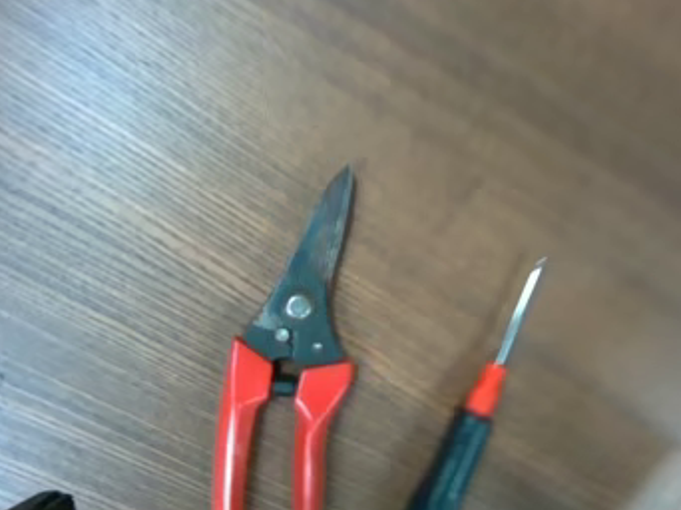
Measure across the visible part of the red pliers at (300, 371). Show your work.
Physical size ≈ 5.0 cm
Opposite edges: (229, 360), (351, 379)
Size in the image = √((351 − 229)² + (379 − 360)²) = 123 px
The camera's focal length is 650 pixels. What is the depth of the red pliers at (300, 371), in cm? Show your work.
Distance from the camera = focal length × physical size ÷ size in the image = 650 × 5.0 ÷ 123 = 26.4 cm
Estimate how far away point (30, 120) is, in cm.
25.1
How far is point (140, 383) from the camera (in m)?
0.269
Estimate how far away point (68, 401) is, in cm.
26.5
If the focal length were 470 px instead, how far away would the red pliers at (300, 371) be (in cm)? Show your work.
Distance from the camera = focal length × physical size ÷ size in the image = 470 × 5.0 ÷ 123 = 19.1 cm
